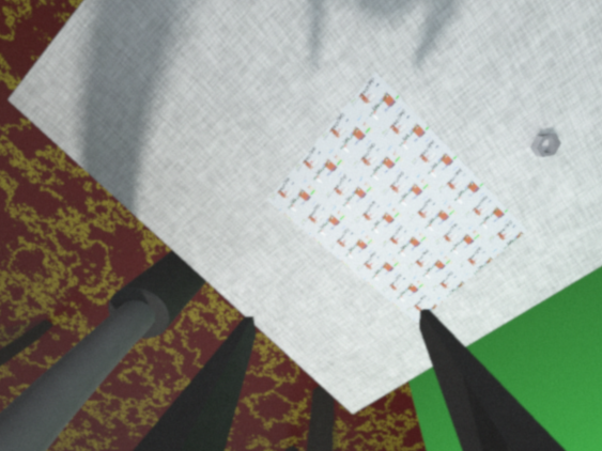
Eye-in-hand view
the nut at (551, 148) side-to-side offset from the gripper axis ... Right by 273 mm
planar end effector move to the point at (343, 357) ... Right by 16 mm; down by 266 mm
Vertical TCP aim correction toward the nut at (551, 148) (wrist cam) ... Up
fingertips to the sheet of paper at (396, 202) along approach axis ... 257 mm
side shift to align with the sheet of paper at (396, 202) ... Right by 85 mm
